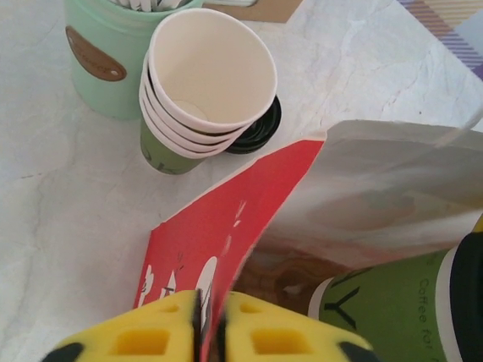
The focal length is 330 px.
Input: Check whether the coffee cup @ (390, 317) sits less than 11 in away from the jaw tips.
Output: Yes
